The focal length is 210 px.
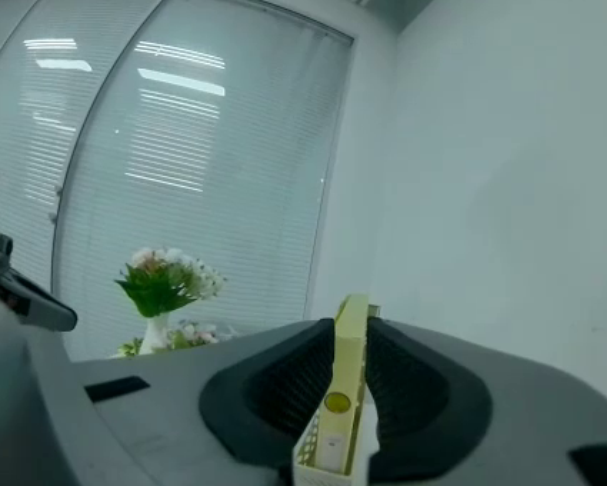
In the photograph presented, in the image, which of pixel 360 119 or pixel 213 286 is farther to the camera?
pixel 360 119

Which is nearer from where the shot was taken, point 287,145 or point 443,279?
point 443,279

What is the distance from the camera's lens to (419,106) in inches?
30.92

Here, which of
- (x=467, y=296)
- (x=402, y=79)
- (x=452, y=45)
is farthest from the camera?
(x=402, y=79)

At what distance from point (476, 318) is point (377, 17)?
75.58 inches

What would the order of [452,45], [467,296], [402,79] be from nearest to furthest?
[467,296], [452,45], [402,79]

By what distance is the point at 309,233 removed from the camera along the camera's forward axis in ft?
3.00

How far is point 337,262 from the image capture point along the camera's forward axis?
923 mm

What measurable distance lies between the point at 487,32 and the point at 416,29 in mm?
687

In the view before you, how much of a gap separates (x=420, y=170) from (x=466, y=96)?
14.02 inches

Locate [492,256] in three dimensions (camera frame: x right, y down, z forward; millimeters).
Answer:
(502, 58, 452)

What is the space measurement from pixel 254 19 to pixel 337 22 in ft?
1.71

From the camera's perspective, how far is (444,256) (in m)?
0.60

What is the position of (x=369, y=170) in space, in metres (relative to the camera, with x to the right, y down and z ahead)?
(0.310, -0.345, 0.960)

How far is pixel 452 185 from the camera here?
23.73 inches

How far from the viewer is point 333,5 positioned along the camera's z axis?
0.90 metres

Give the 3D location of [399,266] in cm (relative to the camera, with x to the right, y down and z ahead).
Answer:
(36.8, 10.2, 79.5)

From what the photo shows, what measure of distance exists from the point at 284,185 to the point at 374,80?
2.741 feet

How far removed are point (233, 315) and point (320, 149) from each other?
78.8cm

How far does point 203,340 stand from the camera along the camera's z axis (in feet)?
1.53

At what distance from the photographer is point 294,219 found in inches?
35.52

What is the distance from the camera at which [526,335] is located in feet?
1.09

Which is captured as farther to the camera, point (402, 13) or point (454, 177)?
point (402, 13)
